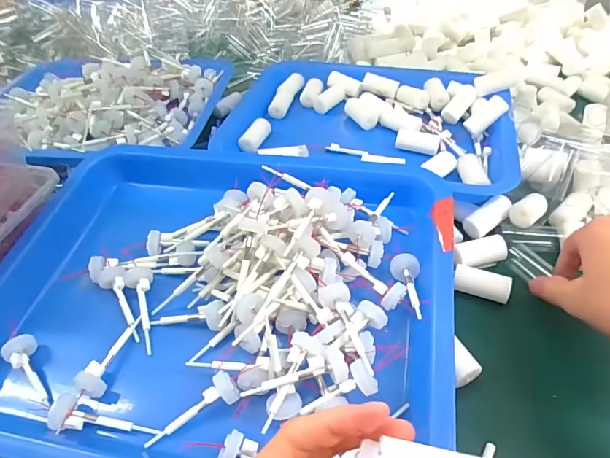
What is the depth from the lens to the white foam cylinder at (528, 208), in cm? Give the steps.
Edge pixels: (511, 222), (546, 199)
Actual size across the line of sight ≈ 3.5 cm
Size in pixels = sqrt((546 - 511)^2 + (222 - 199)^2) = 42 px
Focal length ≈ 430 px
Distance = focal length * actual size / size in pixels = 430 * 3.5 / 42 = 35.8 cm
